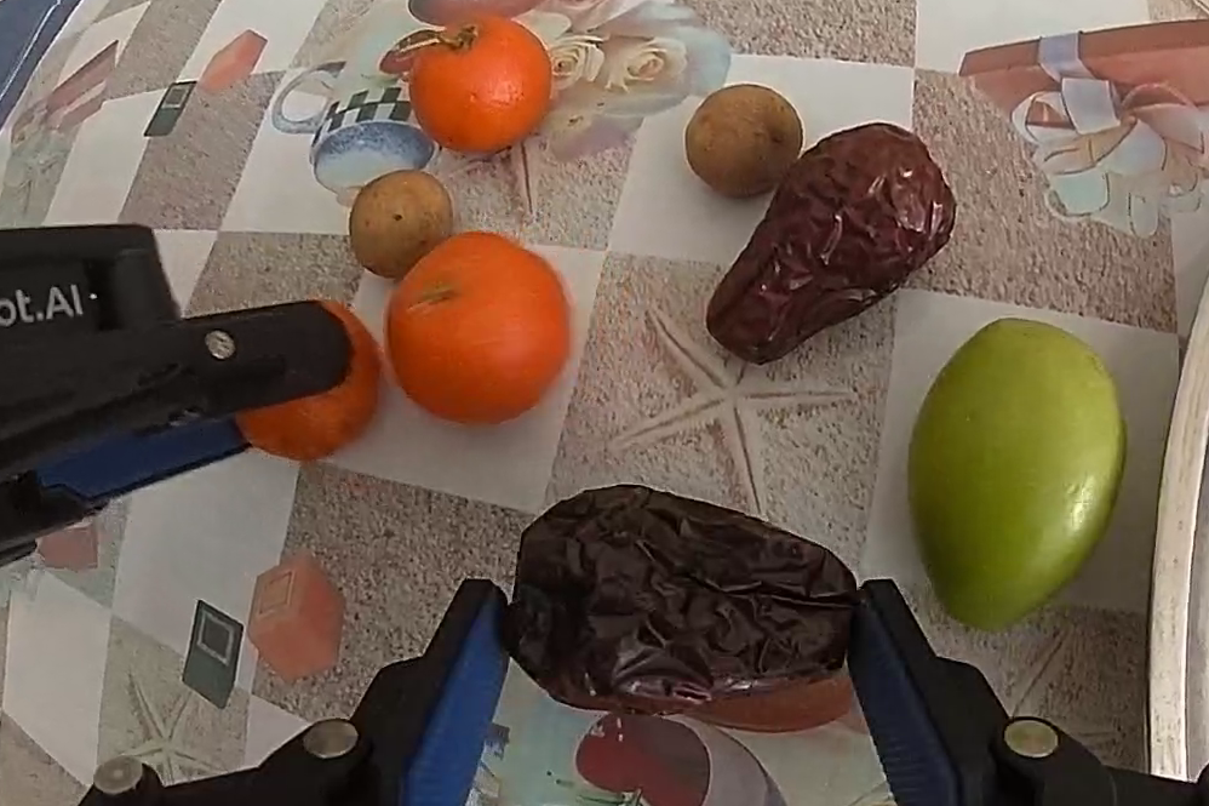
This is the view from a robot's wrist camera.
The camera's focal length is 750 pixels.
Question: Looking at the wrinkled dark date at (859,215), how wide is it? Spell it out.
Answer: Three centimetres

Question: Estimate how far from the lens the wrinkled dark date at (859,215) is. Spell it out.
Answer: Thirteen centimetres

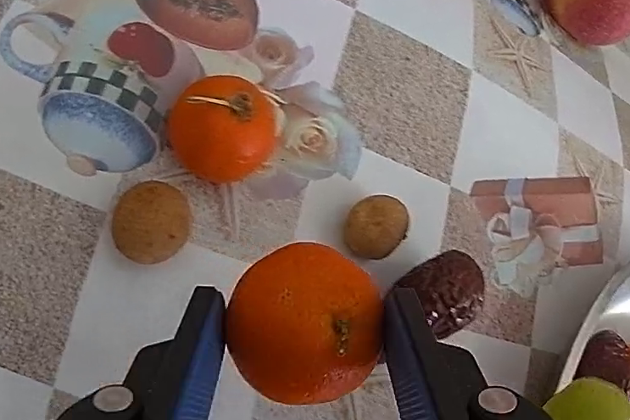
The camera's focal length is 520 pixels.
Question: Estimate how far from the lens the green fruit at (588,403) is. Spell it out.
Answer: Thirteen centimetres

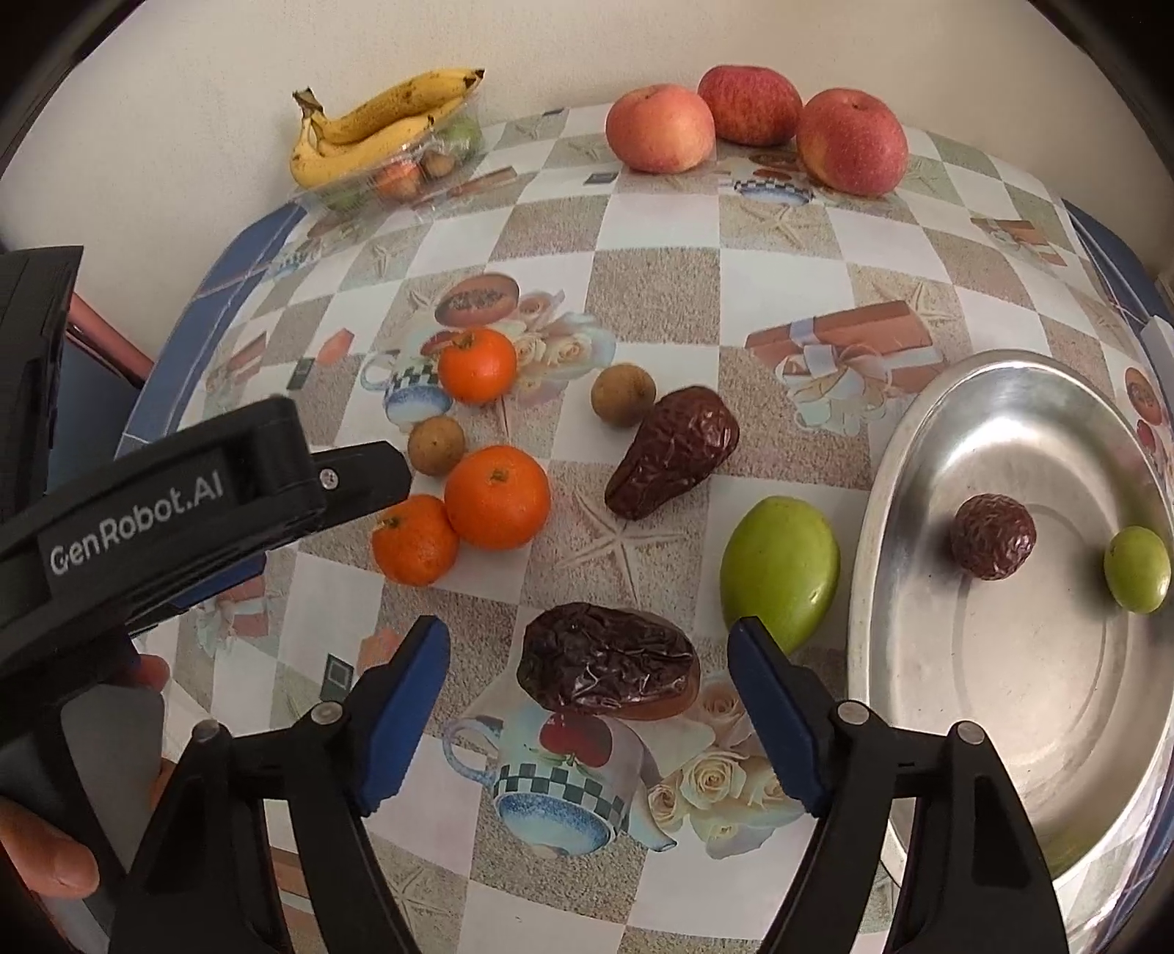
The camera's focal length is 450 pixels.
Question: Estimate how far from the lens the wrinkled dark date at (687,435) is. Spell it out.
Answer: Fourteen centimetres

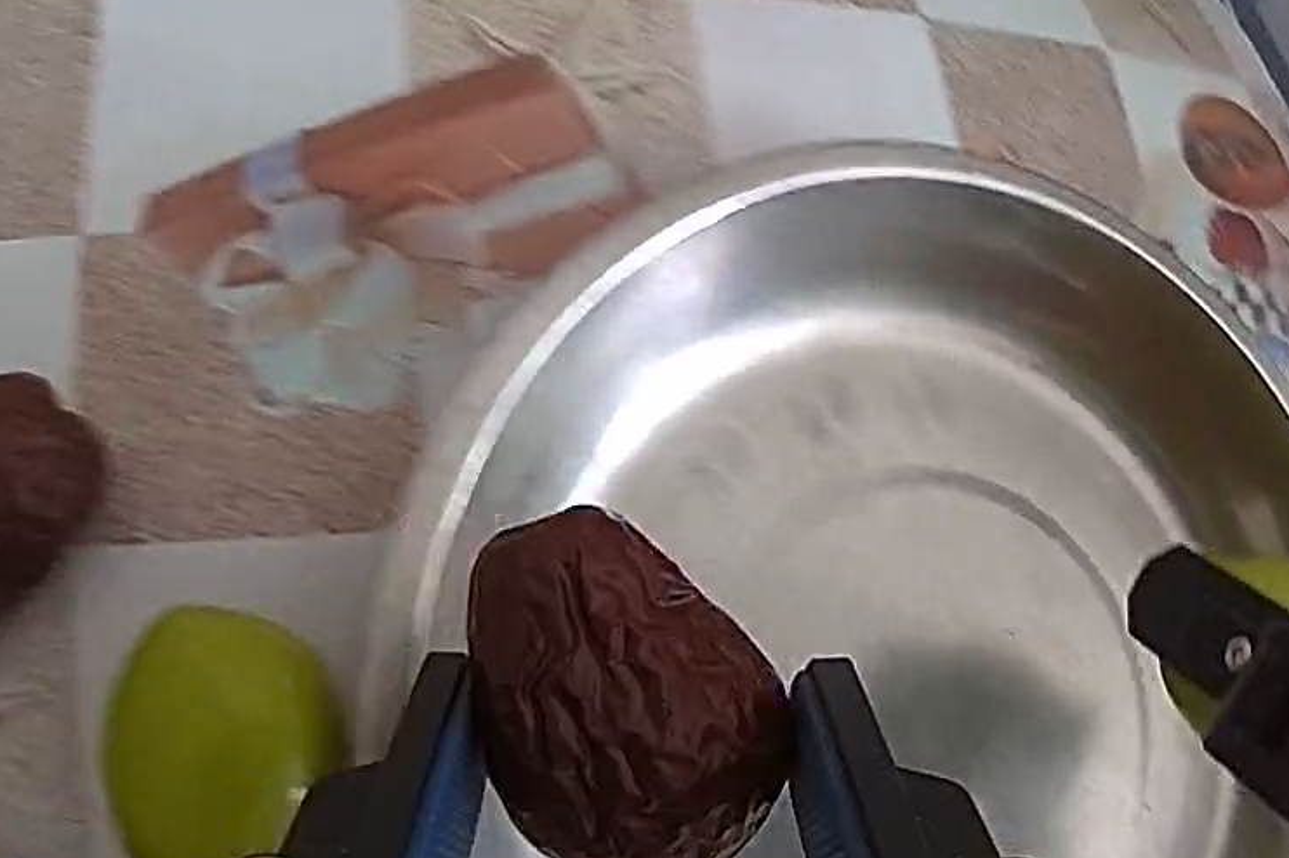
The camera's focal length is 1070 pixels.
Question: Estimate how far from the lens the steel bowl at (911,407) is. Spell it out.
Answer: Twenty-three centimetres

